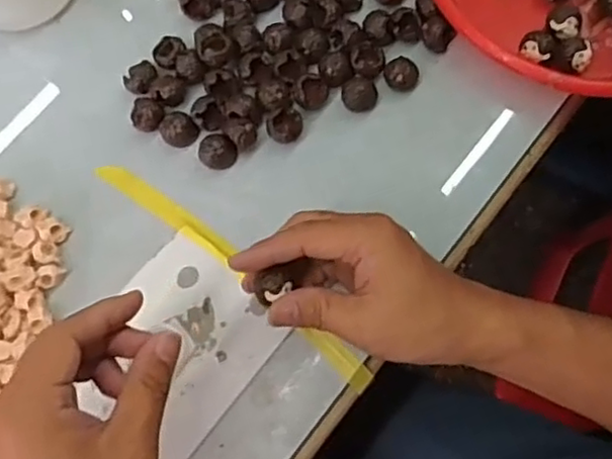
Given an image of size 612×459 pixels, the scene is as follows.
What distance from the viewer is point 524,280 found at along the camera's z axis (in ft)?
3.890

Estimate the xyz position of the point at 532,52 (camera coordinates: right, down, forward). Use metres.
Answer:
(0.158, -0.123, 0.447)

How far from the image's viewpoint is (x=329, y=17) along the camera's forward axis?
18.96 inches

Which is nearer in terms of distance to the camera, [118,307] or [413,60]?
[118,307]

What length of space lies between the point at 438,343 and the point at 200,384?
0.164 meters

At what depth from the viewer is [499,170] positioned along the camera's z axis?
1.505 feet

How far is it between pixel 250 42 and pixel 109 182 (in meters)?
0.144

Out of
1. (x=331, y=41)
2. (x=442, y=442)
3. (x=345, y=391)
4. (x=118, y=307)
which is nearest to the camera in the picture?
(x=118, y=307)

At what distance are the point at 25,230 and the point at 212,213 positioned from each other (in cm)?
13.0

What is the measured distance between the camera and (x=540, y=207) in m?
1.209

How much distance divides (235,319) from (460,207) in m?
0.171

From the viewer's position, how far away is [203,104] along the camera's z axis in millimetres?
477

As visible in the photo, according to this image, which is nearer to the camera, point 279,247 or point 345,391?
point 279,247

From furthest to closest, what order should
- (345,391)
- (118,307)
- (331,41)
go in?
(331,41) → (345,391) → (118,307)

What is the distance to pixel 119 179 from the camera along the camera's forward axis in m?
0.497

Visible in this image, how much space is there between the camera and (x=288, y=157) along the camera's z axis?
0.483 metres

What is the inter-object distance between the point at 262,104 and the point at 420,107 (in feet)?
0.373

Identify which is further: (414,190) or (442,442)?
(442,442)

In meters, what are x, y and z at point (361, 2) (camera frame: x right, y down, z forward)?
(0.042, -0.173, 0.494)

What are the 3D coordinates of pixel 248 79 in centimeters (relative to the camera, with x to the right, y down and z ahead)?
(-4.2, -11.0, 48.4)

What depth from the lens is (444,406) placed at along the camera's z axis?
0.588m

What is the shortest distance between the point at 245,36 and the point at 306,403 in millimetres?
258

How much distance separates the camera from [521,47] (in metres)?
0.453
